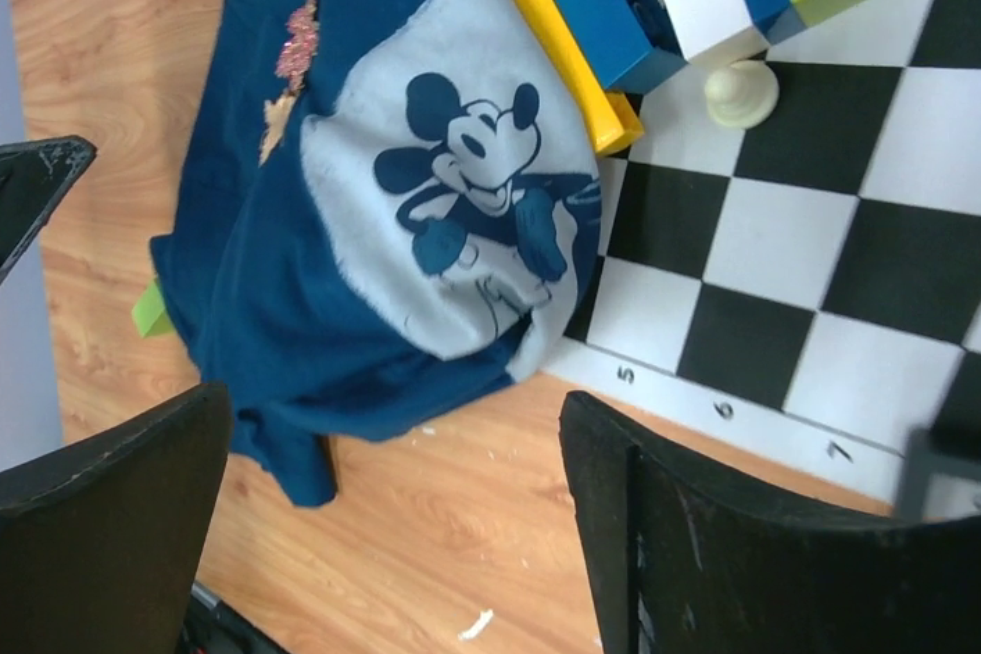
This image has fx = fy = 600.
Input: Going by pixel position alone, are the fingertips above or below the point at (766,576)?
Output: Above.
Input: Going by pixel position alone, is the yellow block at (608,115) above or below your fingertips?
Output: Above.
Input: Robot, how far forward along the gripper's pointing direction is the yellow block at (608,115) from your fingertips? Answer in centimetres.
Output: Roughly 9.6 centimetres.
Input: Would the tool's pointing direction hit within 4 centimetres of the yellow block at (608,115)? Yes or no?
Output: No.
